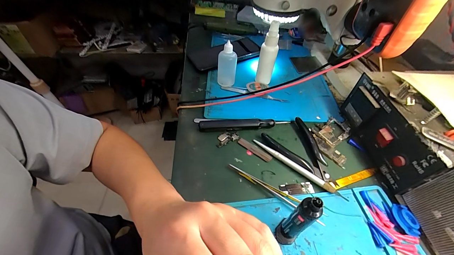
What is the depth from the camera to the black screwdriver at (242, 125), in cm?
32.3
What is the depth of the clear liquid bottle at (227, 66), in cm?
36.7
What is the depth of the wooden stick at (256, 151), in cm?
30.1
